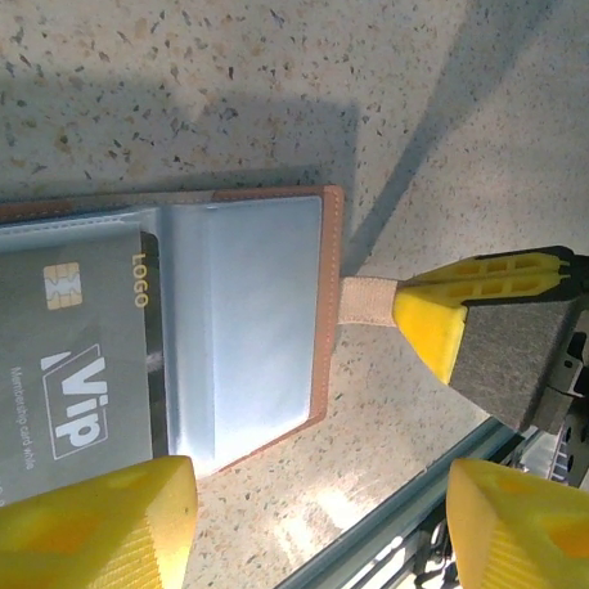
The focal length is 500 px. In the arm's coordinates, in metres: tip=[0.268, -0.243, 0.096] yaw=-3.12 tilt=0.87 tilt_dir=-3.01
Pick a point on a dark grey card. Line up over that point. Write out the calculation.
Dark grey card: at (37, 329)
Going straight down, the gripper lands at: (118, 359)
Error right in the image ≈ -0.019 m
Error up in the image ≈ 0.015 m
Image right, in the arm's axes = (cos(yaw), sin(yaw)) = (cos(-3.12), sin(-3.12)) = (-1.000, -0.022)
Image up, in the arm's axes = (-sin(yaw), cos(yaw)) = (0.022, -1.000)
Move = error right × image right + error up × image up = -0.019 × (-1.000, -0.022) + 0.015 × (0.022, -1.000) = (0.019, -0.015) m
Target = tip + move = (0.268, -0.243) + (0.019, -0.015) = (0.287, -0.258) m
Distance to move = √(0.019² + (-0.015)²) = 0.024 m
Lined up to begin with (within 0.02 m)? 0.024 ≥ 0.02, so no
